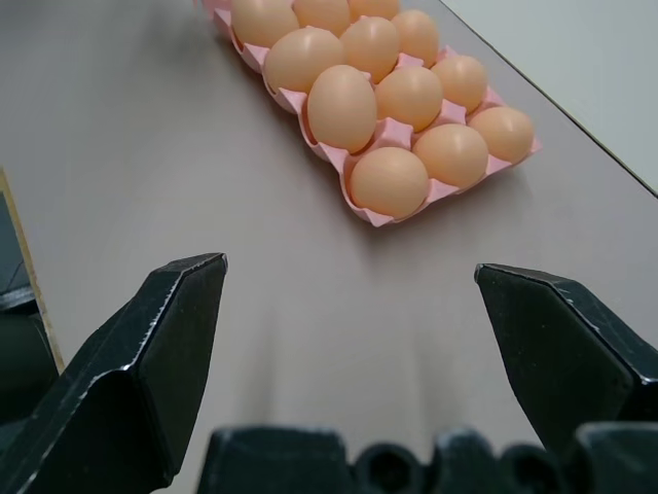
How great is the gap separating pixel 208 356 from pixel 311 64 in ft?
0.631

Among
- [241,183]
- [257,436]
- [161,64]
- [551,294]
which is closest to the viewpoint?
[257,436]

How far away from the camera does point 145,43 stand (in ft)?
0.943

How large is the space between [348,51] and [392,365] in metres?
0.189

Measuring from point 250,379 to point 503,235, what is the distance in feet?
0.557

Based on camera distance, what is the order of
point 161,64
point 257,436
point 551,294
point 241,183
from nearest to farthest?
point 257,436, point 551,294, point 241,183, point 161,64

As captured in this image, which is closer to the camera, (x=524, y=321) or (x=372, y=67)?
(x=524, y=321)

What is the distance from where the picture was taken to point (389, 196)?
0.677 ft

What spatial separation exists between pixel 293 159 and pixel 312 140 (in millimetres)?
23

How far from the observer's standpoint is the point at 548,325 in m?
0.074

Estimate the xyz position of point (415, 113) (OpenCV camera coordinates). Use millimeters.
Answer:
(53, -78, 237)

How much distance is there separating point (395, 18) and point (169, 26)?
168 mm

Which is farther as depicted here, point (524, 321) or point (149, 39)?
point (149, 39)

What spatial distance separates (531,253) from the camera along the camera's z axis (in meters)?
0.240

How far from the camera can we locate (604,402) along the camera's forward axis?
62 mm

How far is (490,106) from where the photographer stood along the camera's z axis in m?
0.264

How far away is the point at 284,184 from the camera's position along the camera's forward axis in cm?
24.2

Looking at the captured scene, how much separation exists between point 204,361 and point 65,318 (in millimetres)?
133

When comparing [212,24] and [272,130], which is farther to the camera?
[212,24]

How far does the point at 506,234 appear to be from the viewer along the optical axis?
0.809ft

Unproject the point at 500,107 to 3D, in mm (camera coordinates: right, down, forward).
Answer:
(108, -86, 249)

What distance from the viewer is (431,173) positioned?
22.5cm

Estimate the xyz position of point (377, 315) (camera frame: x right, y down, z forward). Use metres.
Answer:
(0.027, 0.035, 0.206)
